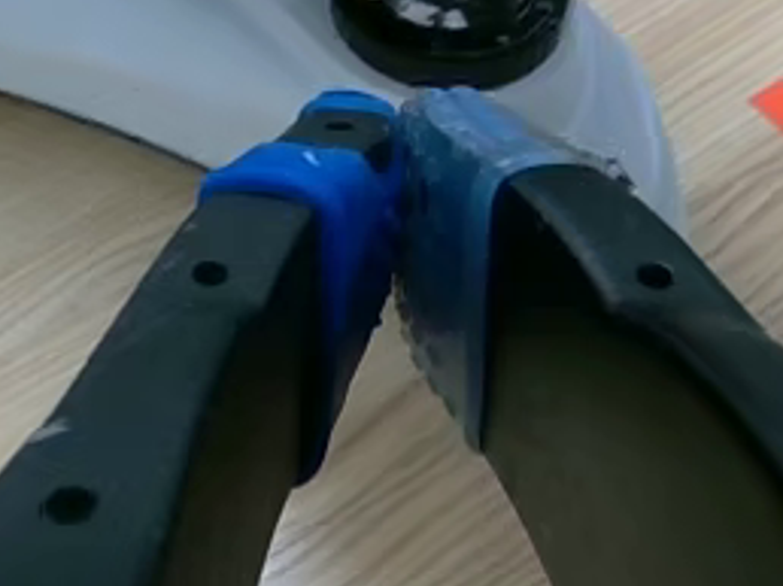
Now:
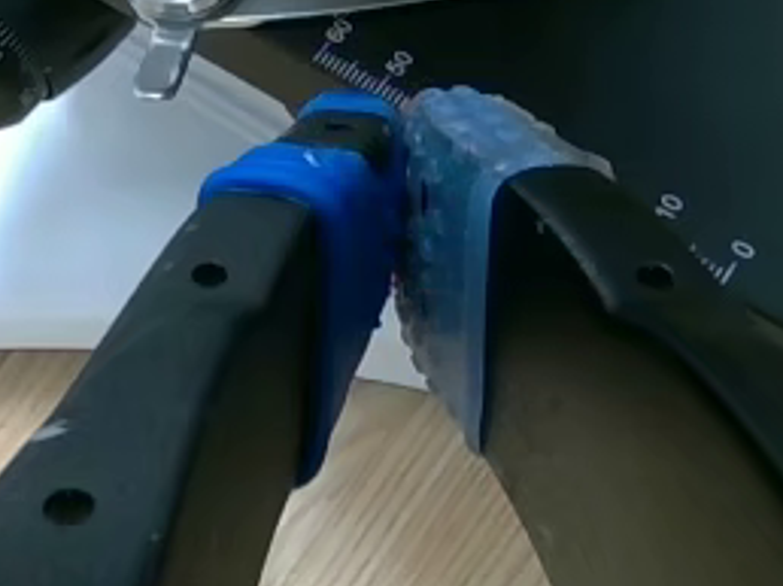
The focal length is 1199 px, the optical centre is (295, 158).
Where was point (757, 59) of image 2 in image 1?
out of view
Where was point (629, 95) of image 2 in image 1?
out of view
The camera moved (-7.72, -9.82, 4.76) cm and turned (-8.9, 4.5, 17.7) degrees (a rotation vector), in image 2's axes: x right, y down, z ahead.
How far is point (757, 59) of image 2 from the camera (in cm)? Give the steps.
Match in image 1: out of view, so can't triangulate
Estimated depth ≈ 15.2 cm
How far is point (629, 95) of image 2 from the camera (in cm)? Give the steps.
Match in image 1: out of view, so can't triangulate
Estimated depth ≈ 15.2 cm
